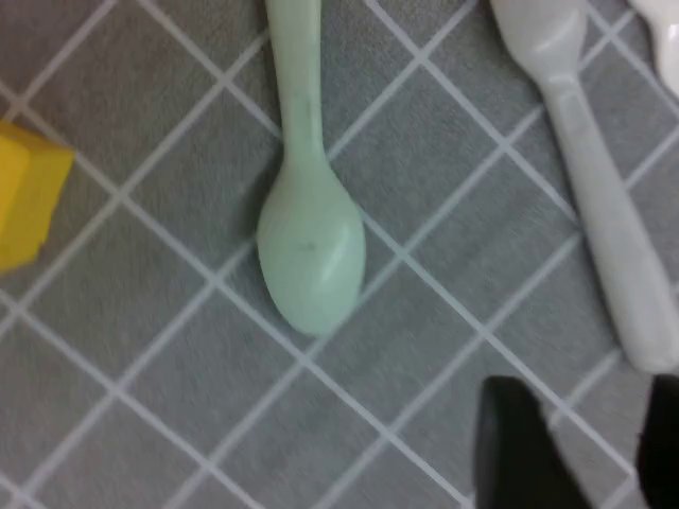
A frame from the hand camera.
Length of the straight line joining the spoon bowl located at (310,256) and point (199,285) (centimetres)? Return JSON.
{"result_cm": 3.9}

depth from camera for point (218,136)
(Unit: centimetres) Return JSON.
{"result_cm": 20.3}

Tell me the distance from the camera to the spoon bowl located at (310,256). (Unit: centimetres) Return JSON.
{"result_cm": 19.4}

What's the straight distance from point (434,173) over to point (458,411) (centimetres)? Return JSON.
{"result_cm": 8.2}

